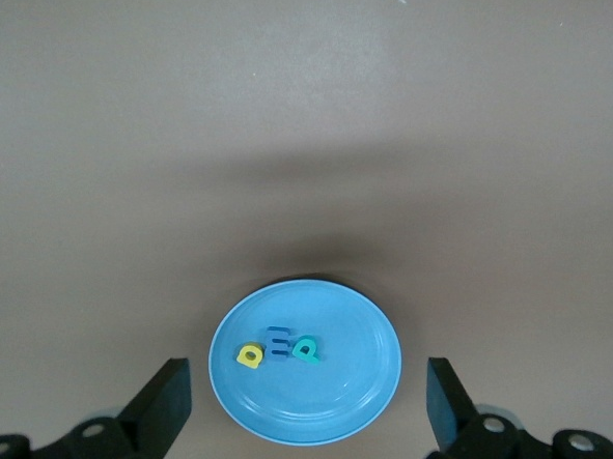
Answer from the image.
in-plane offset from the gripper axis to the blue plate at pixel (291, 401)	left: 1.5 inches / down: 6.7 inches
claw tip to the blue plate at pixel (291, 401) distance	12.5 inches
